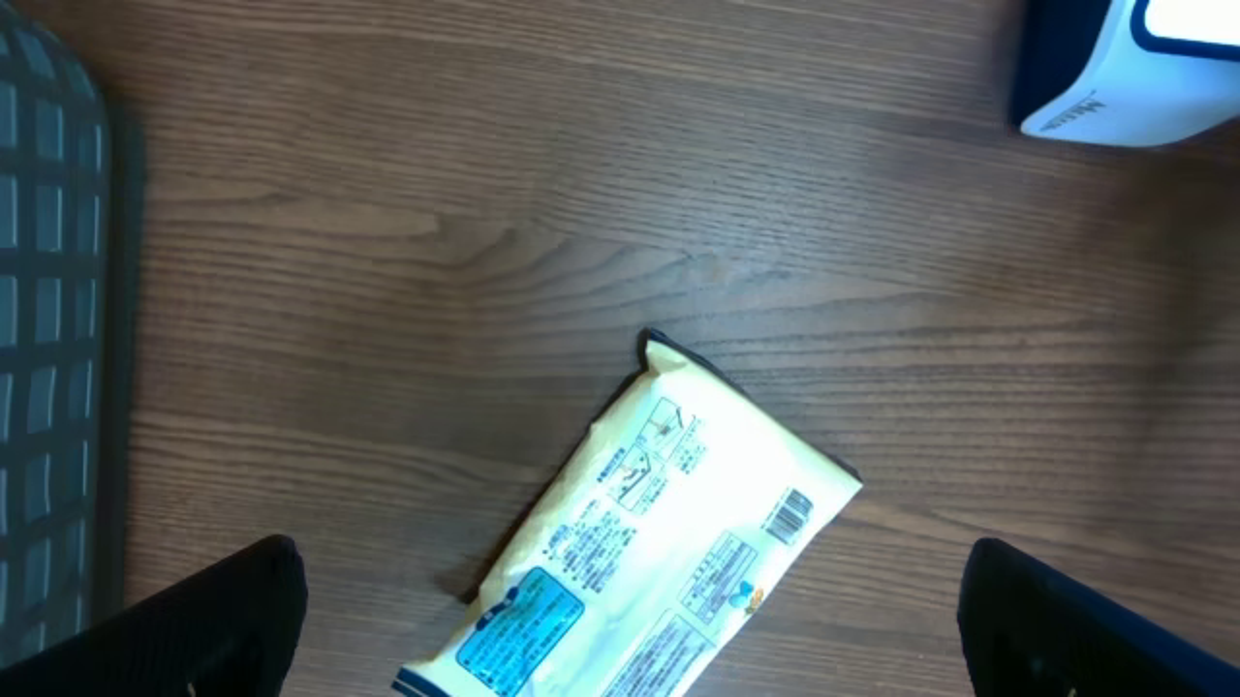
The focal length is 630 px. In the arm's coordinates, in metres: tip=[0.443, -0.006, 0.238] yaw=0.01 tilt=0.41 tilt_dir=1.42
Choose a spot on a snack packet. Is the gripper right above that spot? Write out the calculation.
Snack packet: pixel (690, 500)
Going straight down, the gripper lands at: (588, 388)
Error right in the image ≈ 0.050 m
Error up in the image ≈ -0.054 m
Image right, in the arm's axes = (cos(yaw), sin(yaw)) = (cos(0.01), sin(0.01)) = (1.000, 0.010)
Image up, in the arm's axes = (-sin(yaw), cos(yaw)) = (-0.010, 1.000)
Move = error right × image right + error up × image up = 0.050 × (1.000, 0.010) + (-0.054) × (-0.010, 1.000) = (0.051, -0.053) m
Target = tip + move = (0.443, -0.006) + (0.051, -0.053) = (0.494, -0.059) m
Length of the move = √(0.051² + (-0.053)²) = 0.074 m
Lined up (within 0.02 m)? 0.074 ≥ 0.02, so no
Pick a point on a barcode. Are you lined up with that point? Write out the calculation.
Barcode: pixel (785, 523)
Going straight down, the gripper lands at: (588, 388)
Error right in the image ≈ 0.095 m
Error up in the image ≈ -0.062 m
Image right, in the arm's axes = (cos(yaw), sin(yaw)) = (cos(0.01), sin(0.01)) = (1.000, 0.010)
Image up, in the arm's axes = (-sin(yaw), cos(yaw)) = (-0.010, 1.000)
Move = error right × image right + error up × image up = 0.095 × (1.000, 0.010) + (-0.062) × (-0.010, 1.000) = (0.096, -0.061) m
Target = tip + move = (0.443, -0.006) + (0.096, -0.061) = (0.539, -0.067) m
Length of the move = √(0.096² + (-0.061)²) = 0.114 m
Lined up (within 0.02 m)? 0.114 ≥ 0.02, so no
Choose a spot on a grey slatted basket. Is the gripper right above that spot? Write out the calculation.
Grey slatted basket: pixel (66, 337)
Going straight down, the gripper lands at: (588, 388)
Error right in the image ≈ -0.220 m
Error up in the image ≈ 0.029 m
Image right, in the arm's axes = (cos(yaw), sin(yaw)) = (cos(0.01), sin(0.01)) = (1.000, 0.010)
Image up, in the arm's axes = (-sin(yaw), cos(yaw)) = (-0.010, 1.000)
Move = error right × image right + error up × image up = -0.220 × (1.000, 0.010) + 0.029 × (-0.010, 1.000) = (-0.220, 0.027) m
Target = tip + move = (0.443, -0.006) + (-0.220, 0.027) = (0.223, 0.021) m
Length of the move = √((-0.220)² + 0.027²) = 0.222 m
Lined up (within 0.02 m)? 0.222 ≥ 0.02, so no
